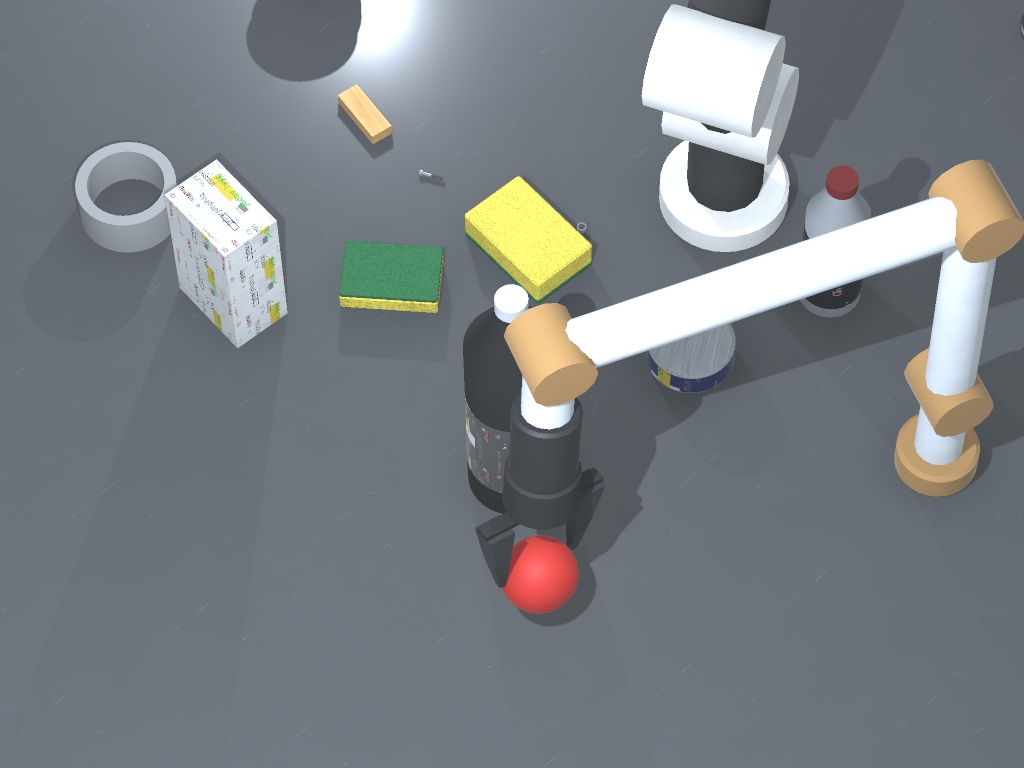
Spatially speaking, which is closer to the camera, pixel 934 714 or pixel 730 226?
pixel 934 714

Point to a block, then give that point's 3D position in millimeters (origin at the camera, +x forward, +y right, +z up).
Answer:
[364, 114], at (3627, -148, 270)

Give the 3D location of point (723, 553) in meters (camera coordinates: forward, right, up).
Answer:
(3.381, 0.198, -0.158)

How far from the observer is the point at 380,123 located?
3.62 metres

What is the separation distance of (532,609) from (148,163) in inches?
25.36

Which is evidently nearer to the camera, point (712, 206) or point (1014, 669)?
point (1014, 669)

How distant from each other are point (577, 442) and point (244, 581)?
411 millimetres

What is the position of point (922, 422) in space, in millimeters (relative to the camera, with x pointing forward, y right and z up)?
(3346, 380, -36)

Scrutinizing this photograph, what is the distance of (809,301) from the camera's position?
3505 millimetres

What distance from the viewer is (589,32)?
369.4 centimetres

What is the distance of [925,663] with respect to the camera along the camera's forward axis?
3320 mm

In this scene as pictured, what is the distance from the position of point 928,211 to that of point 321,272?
0.74m

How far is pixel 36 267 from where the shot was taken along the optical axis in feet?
11.65

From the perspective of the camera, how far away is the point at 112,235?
353.7cm

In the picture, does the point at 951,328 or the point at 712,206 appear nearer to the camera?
the point at 951,328

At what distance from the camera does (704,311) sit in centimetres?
304.4

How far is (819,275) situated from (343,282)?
0.63 meters

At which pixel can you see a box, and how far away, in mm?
(227, 253), 3363 mm

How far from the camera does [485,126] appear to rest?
3.63 m
